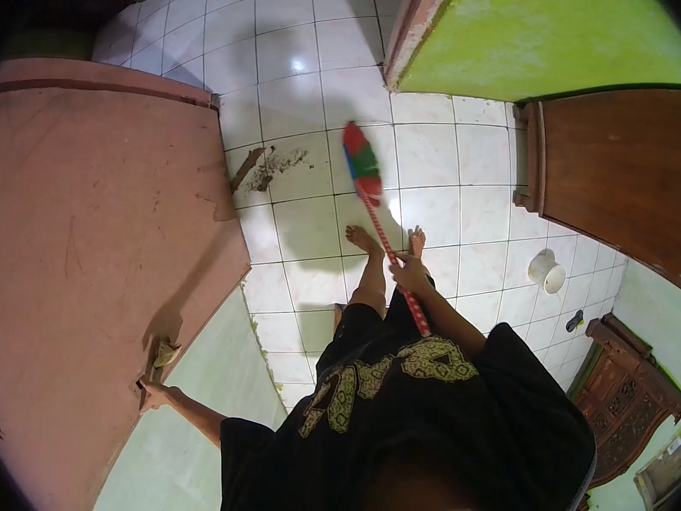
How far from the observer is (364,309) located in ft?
2.513

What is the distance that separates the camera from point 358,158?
3.553ft

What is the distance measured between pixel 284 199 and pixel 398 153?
0.559 metres

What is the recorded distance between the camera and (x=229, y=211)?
1085mm

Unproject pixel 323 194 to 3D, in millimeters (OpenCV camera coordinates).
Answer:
(-75, -274, 1152)

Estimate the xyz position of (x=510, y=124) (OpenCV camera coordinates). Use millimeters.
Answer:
(835, -657, 976)

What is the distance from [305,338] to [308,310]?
0.195 meters

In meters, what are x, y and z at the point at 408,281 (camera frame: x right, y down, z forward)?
(0.138, 0.054, 0.521)

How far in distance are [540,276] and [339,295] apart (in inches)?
44.65

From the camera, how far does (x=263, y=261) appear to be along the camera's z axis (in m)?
1.301

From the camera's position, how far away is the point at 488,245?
1215mm

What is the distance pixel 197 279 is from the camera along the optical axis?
79.3cm

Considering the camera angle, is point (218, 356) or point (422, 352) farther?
point (218, 356)

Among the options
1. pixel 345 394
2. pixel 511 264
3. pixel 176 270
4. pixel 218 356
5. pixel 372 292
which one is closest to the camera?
pixel 345 394

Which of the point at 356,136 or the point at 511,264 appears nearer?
the point at 356,136

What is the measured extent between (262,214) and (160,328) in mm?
772

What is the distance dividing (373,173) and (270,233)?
568mm

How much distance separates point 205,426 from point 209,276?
59.4cm

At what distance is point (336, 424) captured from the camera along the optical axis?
0.237 metres

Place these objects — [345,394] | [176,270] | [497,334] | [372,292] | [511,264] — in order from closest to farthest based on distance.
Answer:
[345,394] → [497,334] → [176,270] → [372,292] → [511,264]

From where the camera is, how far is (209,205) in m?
0.917

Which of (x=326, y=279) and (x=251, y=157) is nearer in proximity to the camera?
(x=251, y=157)

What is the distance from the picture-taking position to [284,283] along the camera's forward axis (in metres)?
1.339
